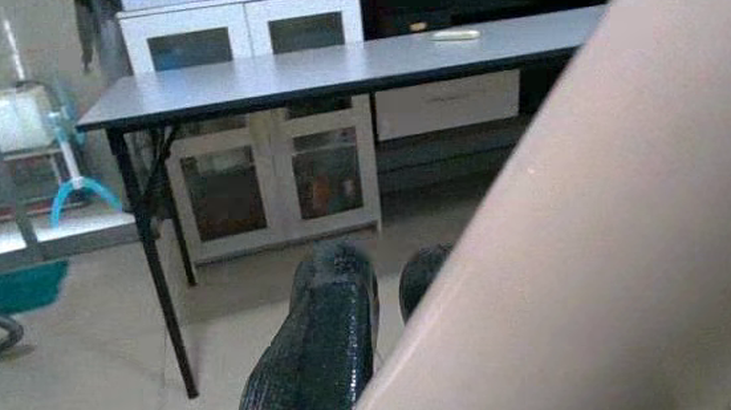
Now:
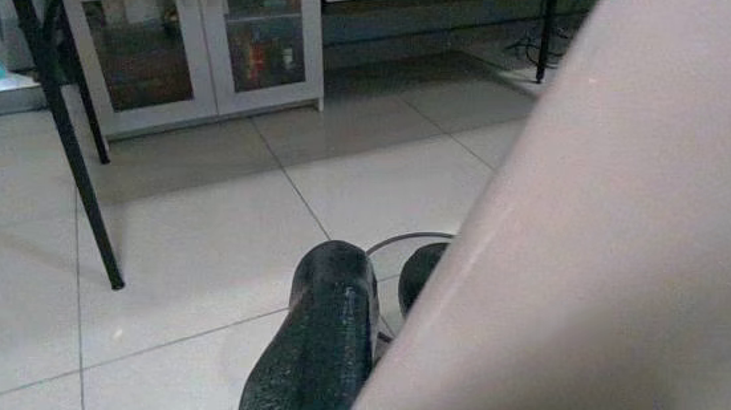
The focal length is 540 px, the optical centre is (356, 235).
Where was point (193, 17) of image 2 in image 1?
[266, 163]
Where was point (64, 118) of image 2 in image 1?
[155, 261]
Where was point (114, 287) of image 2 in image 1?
[190, 396]
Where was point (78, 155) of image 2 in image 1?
[165, 289]
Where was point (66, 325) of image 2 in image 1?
out of view
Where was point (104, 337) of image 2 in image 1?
out of view
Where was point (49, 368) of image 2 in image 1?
out of view
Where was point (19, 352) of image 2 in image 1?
out of view
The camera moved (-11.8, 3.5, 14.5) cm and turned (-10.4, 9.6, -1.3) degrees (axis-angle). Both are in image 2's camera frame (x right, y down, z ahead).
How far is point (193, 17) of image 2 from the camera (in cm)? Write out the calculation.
In image 1: (266, 163)
Lens distortion: small
Corrected for the turn = (266, 163) rotated by (10.4, -9.6, 1.3) degrees = (166, 50)
Parallax in y = 50 − 17 = 33 px
Pixels from centre = 50 − 235 = -185 px
Depth = (focal length × move down − pixels from centre × move ahead) ÷ parallax = (540 × 3.5 − (-185) × 14.5) ÷ 33 = (1890 − (-2682.5)) ÷ 33 = 4572.5 ÷ 33 = 138.6 cm
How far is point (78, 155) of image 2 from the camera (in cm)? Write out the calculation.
In image 1: (165, 289)
Lens distortion: small
Corrected for the turn = (165, 289) rotated by (10.4, -9.6, 1.3) degrees = (56, 185)
Parallax in y = 185 − 155 = 30 px
Pixels from centre = 185 − 235 = -50 px
Depth = (focal length × move down − pixels from centre × move ahead) ÷ parallax = (540 × 3.5 − (-50) × 14.5) ÷ 30 = (1890 − (-725)) ÷ 30 = 2615 ÷ 30 = 87.2 cm
